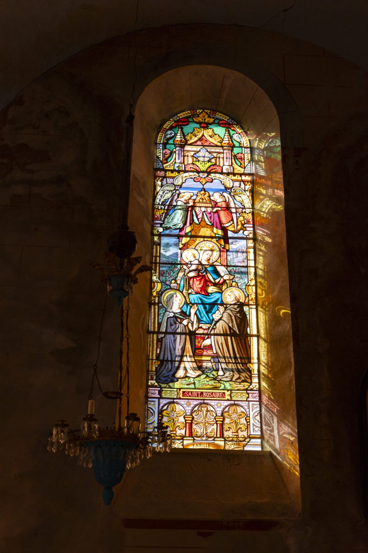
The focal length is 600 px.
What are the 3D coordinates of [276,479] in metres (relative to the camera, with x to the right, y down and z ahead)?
(0.80, 1.76, 5.23)

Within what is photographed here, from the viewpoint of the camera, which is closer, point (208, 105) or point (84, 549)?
point (84, 549)

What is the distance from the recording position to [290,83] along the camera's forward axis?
259 inches

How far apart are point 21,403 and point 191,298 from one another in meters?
1.98

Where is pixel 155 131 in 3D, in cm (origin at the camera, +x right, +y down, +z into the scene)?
(-33, -169, 703)

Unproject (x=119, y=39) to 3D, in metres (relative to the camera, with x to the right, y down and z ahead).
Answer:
(-0.72, -2.65, 6.75)

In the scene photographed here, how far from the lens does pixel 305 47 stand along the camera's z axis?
6828 mm

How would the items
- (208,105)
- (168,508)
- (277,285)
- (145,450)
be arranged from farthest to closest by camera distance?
(208,105), (277,285), (168,508), (145,450)

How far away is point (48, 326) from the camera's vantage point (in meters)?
5.42

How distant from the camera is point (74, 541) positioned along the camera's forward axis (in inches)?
183

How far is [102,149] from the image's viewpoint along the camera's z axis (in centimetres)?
616

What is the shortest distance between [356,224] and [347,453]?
2.20m

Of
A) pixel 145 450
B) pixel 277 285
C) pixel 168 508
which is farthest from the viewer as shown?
pixel 277 285

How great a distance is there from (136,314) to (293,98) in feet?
9.52

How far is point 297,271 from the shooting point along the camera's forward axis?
18.8 ft

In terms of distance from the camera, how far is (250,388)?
5.86 metres

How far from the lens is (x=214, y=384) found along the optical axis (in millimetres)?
5812

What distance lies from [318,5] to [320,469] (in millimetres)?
4735

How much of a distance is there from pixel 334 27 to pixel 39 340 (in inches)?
181

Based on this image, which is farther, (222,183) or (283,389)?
(222,183)

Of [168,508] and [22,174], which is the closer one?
[168,508]

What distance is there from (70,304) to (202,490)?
1997 millimetres

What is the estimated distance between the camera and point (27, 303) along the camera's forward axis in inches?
216
